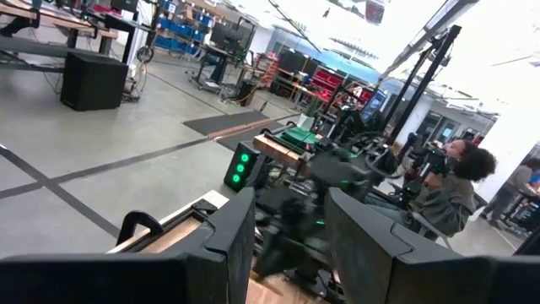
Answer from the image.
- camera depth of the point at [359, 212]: 0.08 metres
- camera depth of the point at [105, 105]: 2.98 metres
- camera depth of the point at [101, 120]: 2.74 metres
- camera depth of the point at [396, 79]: 4.85 metres
